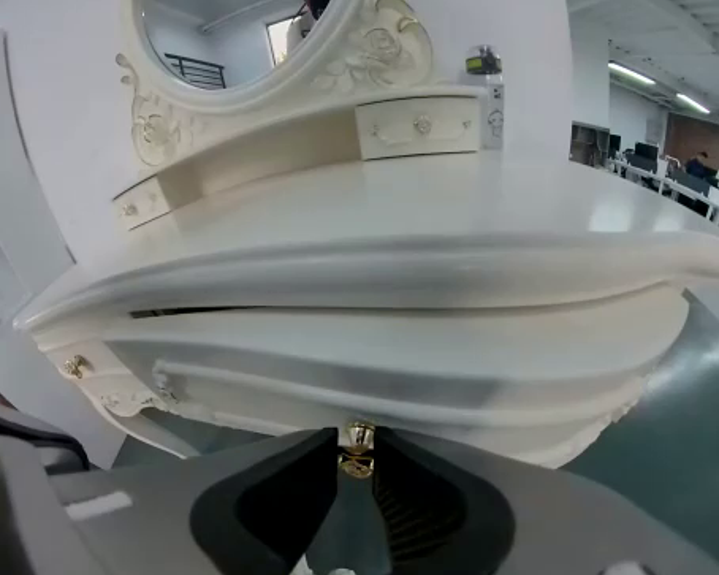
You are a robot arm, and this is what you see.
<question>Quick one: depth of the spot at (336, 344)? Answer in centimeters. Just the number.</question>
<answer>9.9</answer>
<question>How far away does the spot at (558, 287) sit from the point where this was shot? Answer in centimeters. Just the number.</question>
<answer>7.5</answer>
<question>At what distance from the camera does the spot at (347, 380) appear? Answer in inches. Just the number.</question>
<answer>3.8</answer>
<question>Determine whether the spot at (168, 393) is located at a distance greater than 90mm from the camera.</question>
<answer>Yes</answer>
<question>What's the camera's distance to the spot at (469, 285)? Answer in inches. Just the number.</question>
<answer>3.2</answer>
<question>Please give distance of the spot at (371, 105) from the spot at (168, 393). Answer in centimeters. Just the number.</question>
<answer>39.0</answer>
